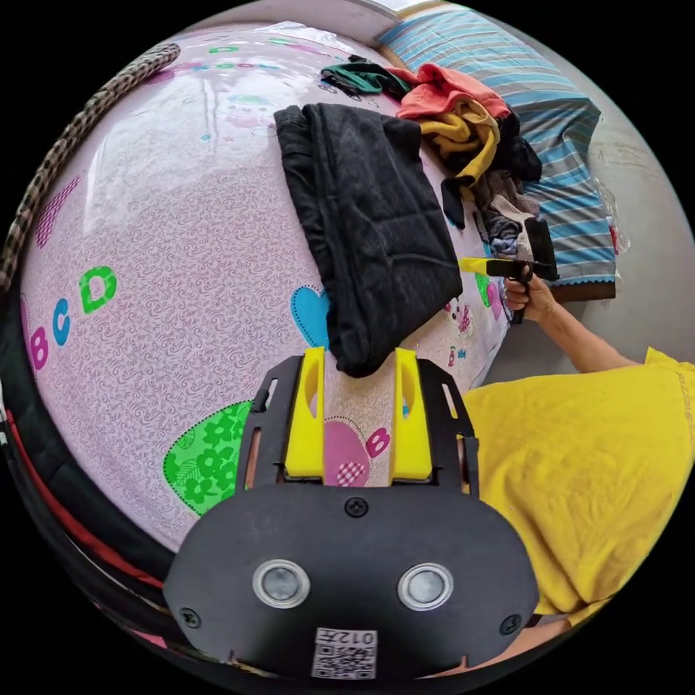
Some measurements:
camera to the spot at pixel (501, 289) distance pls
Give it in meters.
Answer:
0.567 m
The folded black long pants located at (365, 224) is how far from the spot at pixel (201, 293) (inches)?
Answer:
7.2 in
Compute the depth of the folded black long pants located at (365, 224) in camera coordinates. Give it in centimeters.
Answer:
20.0 cm
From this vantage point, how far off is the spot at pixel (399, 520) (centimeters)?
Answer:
4.3 cm
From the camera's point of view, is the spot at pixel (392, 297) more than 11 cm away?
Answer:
yes
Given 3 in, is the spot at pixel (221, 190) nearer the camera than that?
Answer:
no
